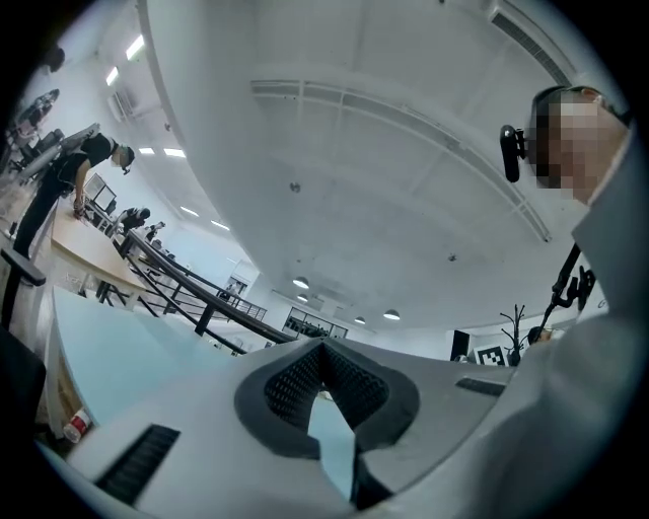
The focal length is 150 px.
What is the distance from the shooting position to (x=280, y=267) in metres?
5.72

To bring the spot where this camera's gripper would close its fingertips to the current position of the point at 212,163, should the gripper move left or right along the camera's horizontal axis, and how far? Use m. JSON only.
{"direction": "left", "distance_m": 1.608}

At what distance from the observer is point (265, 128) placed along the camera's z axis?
2.05 metres

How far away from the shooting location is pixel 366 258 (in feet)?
13.19

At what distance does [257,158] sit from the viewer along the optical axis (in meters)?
2.33

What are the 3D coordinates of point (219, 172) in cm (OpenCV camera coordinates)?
(-159.4, -130.6, 188.0)

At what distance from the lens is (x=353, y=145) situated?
6.642 feet

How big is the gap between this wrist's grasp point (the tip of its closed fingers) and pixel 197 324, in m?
1.23

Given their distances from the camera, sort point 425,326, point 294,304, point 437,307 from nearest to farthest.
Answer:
point 437,307, point 425,326, point 294,304

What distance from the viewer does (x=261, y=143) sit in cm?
219.0

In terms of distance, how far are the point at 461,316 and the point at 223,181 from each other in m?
6.54

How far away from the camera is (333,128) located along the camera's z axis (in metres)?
1.89

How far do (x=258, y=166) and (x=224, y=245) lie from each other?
4.26 meters

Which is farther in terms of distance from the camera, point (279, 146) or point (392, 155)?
point (279, 146)

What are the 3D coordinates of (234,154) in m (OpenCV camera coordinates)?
(-1.396, -1.624, 1.913)

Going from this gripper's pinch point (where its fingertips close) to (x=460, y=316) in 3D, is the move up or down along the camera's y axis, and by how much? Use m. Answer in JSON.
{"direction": "down", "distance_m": 1.681}

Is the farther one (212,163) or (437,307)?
(437,307)

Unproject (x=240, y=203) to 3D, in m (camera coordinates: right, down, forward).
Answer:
(-1.616, -1.071, 2.655)

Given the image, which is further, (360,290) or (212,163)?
(360,290)

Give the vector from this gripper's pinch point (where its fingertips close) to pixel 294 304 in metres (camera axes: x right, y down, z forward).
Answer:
(-1.508, 2.295, 7.352)

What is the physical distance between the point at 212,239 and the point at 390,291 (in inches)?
272.67

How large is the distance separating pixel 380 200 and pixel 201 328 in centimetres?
303.2

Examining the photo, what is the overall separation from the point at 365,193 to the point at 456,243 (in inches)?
83.11

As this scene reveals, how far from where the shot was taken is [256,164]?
2407 millimetres

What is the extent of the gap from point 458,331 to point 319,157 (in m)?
5.86

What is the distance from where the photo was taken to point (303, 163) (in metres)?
2.60

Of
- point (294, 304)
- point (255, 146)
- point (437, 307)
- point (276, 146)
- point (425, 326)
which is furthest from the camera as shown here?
point (294, 304)
